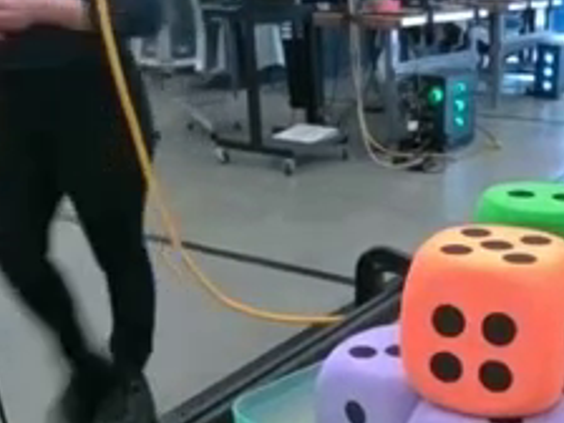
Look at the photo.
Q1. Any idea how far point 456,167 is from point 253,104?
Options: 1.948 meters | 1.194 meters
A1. 1.194 meters

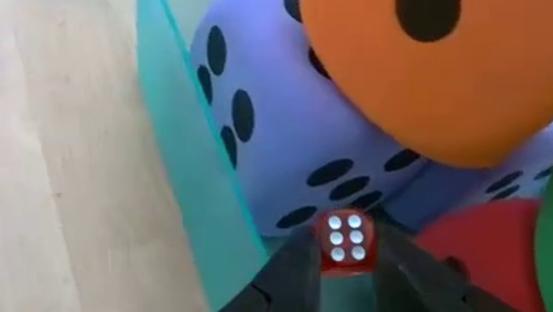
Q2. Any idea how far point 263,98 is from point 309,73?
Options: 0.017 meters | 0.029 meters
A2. 0.017 meters

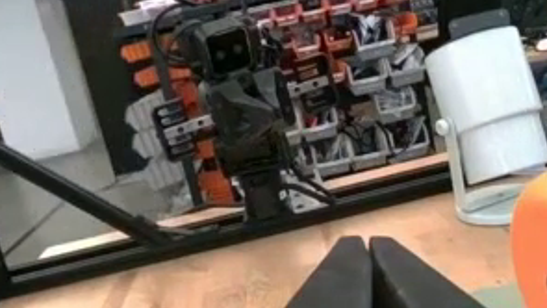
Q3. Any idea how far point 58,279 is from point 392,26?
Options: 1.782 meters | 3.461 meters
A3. 1.782 meters

